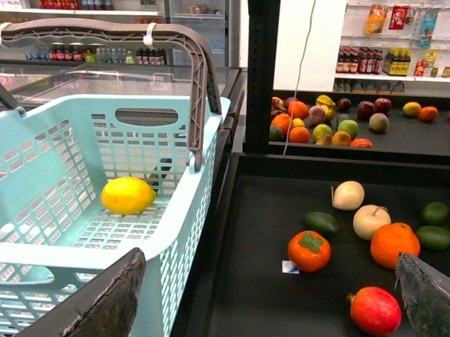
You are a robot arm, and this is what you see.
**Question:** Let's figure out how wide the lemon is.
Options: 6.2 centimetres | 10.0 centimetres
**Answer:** 6.2 centimetres

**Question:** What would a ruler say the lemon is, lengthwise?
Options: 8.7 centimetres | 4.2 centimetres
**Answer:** 8.7 centimetres

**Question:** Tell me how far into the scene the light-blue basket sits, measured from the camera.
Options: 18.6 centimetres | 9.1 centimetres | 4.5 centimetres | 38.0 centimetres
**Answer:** 18.6 centimetres

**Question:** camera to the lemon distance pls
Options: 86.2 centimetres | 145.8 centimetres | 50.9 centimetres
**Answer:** 50.9 centimetres

